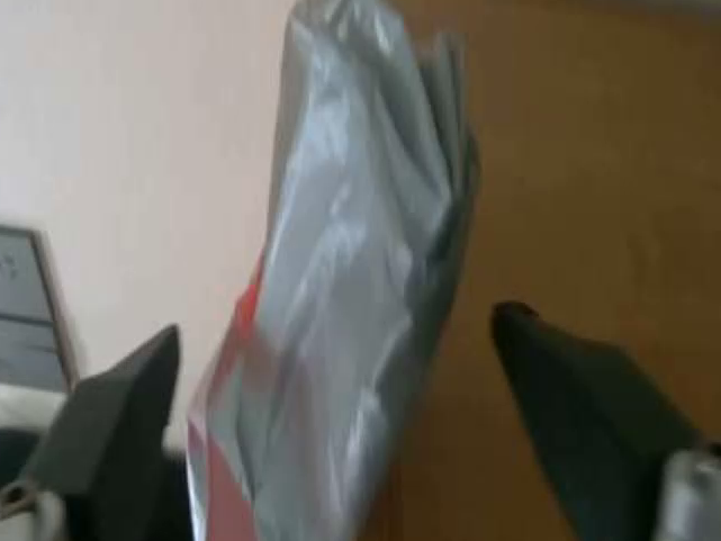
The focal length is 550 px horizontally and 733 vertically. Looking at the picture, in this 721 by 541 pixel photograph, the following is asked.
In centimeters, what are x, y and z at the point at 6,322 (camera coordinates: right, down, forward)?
(-32.5, 3.5, 46.2)

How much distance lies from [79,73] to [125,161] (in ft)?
0.181

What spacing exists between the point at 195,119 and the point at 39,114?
0.350 feet

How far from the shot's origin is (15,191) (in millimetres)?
382

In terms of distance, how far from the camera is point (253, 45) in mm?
330

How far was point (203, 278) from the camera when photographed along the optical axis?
436 mm

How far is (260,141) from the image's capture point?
0.366m

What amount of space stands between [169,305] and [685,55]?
37.9cm

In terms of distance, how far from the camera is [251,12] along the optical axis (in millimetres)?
318

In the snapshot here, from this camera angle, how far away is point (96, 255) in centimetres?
41.9

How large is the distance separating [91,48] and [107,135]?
48mm

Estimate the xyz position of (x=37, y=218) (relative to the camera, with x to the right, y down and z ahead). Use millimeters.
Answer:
(-251, -31, 397)

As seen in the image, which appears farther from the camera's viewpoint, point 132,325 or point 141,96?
point 132,325

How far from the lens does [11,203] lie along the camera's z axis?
38.8 centimetres

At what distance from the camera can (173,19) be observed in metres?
0.318

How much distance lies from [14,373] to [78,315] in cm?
11.7

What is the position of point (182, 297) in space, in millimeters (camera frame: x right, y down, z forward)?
(-151, 17, 448)

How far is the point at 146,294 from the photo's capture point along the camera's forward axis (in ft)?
1.462

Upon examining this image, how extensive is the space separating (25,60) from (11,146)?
0.059m
